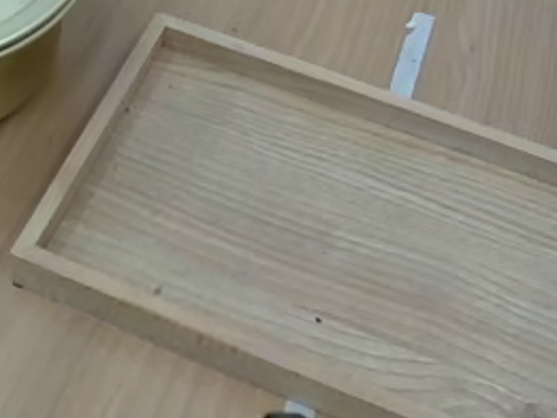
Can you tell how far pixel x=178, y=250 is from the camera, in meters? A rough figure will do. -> 0.36
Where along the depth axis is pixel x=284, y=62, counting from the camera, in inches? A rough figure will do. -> 16
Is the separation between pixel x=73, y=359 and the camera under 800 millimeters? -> Yes
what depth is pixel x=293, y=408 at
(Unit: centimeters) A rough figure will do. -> 34
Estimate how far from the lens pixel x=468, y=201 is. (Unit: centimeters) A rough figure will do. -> 41
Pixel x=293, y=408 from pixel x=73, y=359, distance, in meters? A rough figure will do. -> 0.09
